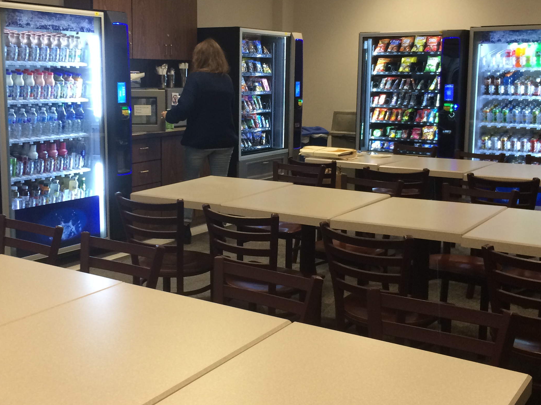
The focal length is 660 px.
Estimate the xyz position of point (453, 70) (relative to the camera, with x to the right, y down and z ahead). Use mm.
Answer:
(1952, -1411, 7103)

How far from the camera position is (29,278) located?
2.36 m

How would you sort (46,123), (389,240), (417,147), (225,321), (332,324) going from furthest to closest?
(417,147)
(46,123)
(332,324)
(389,240)
(225,321)

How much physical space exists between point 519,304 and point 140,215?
1878 mm

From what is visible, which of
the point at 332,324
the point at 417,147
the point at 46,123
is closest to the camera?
the point at 332,324

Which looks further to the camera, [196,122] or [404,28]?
[404,28]

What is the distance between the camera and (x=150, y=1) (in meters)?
6.37

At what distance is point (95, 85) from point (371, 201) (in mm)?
2693

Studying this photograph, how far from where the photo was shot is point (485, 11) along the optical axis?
796 centimetres

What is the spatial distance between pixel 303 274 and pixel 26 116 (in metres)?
2.60

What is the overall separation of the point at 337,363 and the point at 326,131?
23.3 feet

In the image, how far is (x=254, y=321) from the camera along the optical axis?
6.58 ft

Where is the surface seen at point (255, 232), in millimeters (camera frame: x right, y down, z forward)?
(-81, 159, 3565)

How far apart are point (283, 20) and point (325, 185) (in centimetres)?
442

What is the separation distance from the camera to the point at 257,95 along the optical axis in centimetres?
749

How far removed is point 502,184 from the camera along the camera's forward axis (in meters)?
4.47

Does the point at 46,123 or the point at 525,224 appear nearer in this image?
the point at 525,224

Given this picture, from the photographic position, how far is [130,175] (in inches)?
223

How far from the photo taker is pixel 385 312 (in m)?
3.04

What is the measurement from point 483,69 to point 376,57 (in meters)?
1.28

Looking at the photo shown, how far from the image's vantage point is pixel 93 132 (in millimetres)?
5434

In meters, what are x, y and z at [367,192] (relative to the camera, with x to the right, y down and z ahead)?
(0.60, -0.06, 4.13)

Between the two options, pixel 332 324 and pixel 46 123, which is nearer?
pixel 332 324
